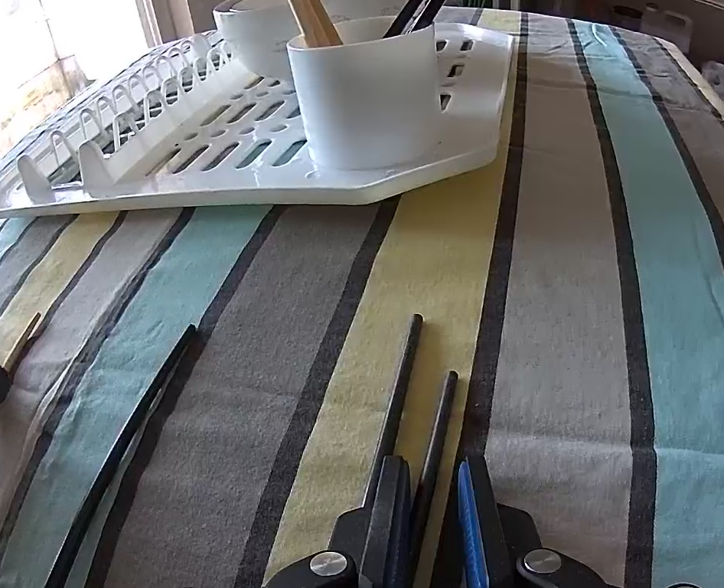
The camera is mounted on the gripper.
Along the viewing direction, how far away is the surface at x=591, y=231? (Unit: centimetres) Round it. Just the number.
18

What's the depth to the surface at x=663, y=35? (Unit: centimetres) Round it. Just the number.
102

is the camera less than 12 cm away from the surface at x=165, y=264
no

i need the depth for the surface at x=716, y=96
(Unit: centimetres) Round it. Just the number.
29

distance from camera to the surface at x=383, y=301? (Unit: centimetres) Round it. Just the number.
17

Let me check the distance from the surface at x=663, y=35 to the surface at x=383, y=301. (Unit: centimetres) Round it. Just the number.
143

